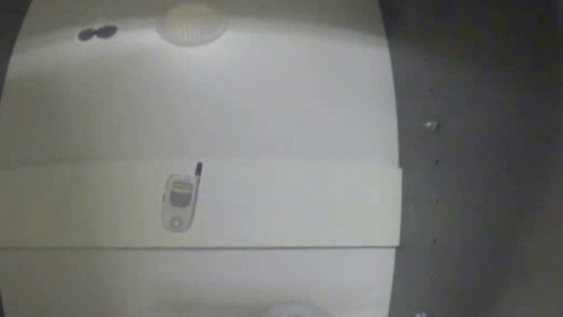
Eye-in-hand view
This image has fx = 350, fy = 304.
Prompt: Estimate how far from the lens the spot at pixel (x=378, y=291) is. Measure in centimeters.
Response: 27.2 cm, roughly.

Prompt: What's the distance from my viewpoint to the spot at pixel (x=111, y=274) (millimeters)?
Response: 236 mm, roughly.

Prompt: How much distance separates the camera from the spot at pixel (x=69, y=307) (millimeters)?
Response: Roughly 223 mm from the viewpoint.

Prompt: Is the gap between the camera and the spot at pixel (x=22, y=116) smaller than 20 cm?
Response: no

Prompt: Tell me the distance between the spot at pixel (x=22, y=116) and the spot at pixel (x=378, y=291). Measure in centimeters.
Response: Close to 35.5 cm.

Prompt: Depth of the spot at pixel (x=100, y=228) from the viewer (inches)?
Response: I'd say 9.5 in.

